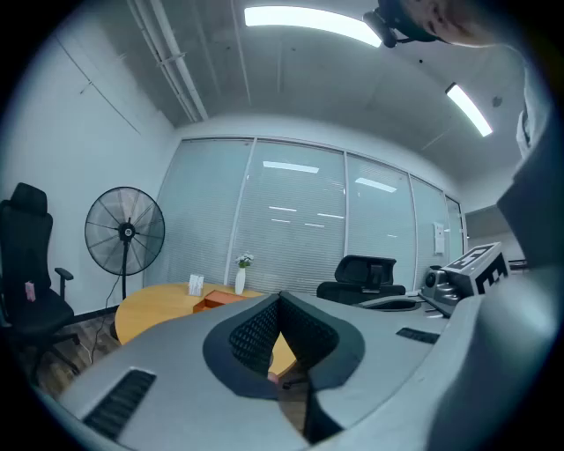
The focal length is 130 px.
the box near (218, 302)/the spot at (237, 251) farther from lens ... the spot at (237, 251)
Euclidean the spot at (357, 301)–the spot at (351, 134) ... 2.0m
the spot at (218, 125) depth estimate ... 1.5m
